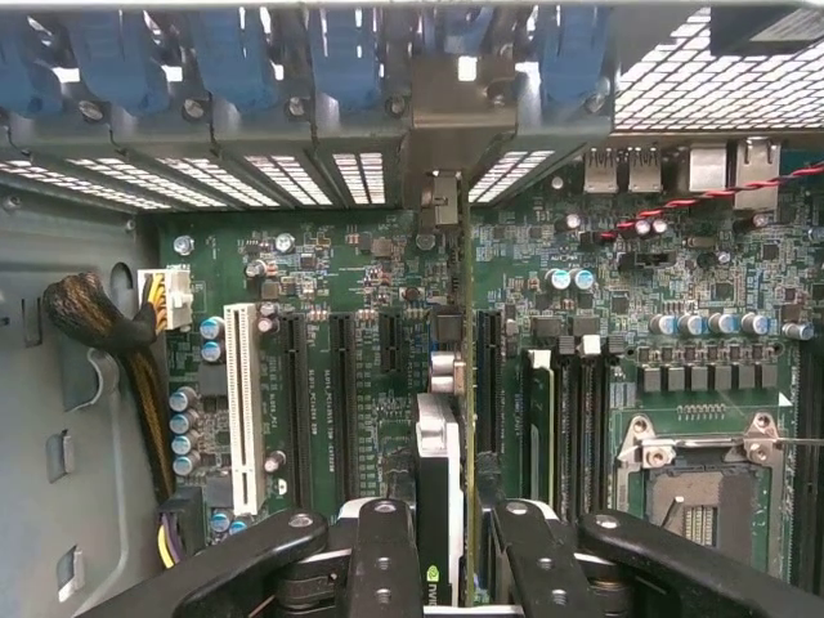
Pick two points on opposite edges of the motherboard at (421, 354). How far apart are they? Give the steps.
Actual span ≈ 27.4 cm
Endpoints: (168, 338), (797, 378)
Span in the image = √((797 − 168)² + (378 − 338)²) = 630 px
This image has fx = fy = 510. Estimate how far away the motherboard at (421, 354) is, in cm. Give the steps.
Depth = focal length × actual span / span in the image = 510 × 27.4 / 630 = 22.2 cm
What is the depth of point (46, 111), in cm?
9.8
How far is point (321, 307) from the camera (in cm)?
21.3
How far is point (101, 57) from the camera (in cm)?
8.7
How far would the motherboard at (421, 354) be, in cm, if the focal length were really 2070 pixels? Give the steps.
Depth = focal length × actual span / span in the image = 2070 × 27.4 / 630 = 90.0 cm
